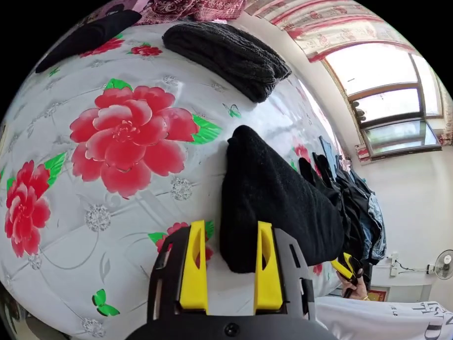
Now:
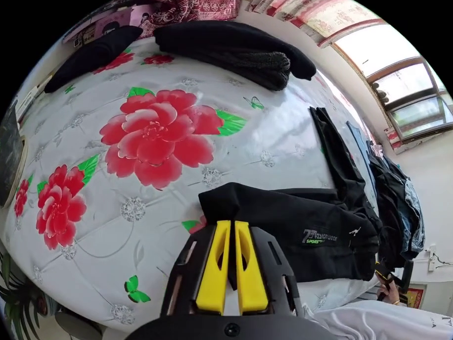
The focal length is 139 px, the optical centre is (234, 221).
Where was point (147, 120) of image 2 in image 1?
[119, 118]
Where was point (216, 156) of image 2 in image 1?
[187, 165]
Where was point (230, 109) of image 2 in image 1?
[207, 115]
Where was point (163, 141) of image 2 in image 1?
[133, 144]
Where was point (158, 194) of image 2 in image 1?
[125, 203]
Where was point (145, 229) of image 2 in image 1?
[111, 241]
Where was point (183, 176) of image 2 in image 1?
[152, 185]
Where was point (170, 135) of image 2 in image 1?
[141, 138]
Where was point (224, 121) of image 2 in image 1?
[200, 128]
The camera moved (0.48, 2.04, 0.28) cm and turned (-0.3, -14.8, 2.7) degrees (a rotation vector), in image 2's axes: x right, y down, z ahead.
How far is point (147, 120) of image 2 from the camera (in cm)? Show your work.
In image 1: (119, 118)
Lens distortion: too large to triangulate
Depth ≈ 18.0 cm
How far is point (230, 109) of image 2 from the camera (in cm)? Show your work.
In image 1: (207, 115)
Lens distortion: too large to triangulate
Depth ≈ 24.8 cm
